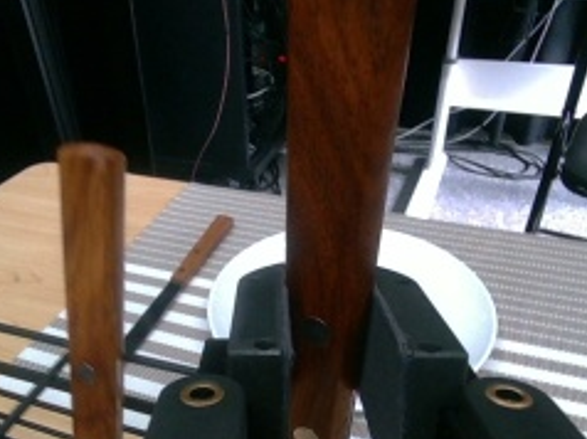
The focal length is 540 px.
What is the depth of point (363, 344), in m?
0.095
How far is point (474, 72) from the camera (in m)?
1.596
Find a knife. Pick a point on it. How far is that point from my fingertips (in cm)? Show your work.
Where the fingertips would meet: pixel (312, 329), depth ≈ 11.2 cm
Knife: pixel (92, 164), depth ≈ 12.4 cm
Forward = object depth − fingertip depth = 12.4 − 11.2 = 1.2 cm
Right of the fingertips ≈ -5.0 cm
Down from the fingertips ≈ -3.8 cm
Distance = √(forward² + right² + down²) = √(1.2² + (-5.0)² + (-3.8)²) = 6.4 cm
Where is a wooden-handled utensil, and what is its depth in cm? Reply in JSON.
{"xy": [348, 28], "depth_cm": 6.9}
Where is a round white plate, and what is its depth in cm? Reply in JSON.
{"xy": [410, 257], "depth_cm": 43.3}
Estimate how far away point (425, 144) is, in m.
1.995
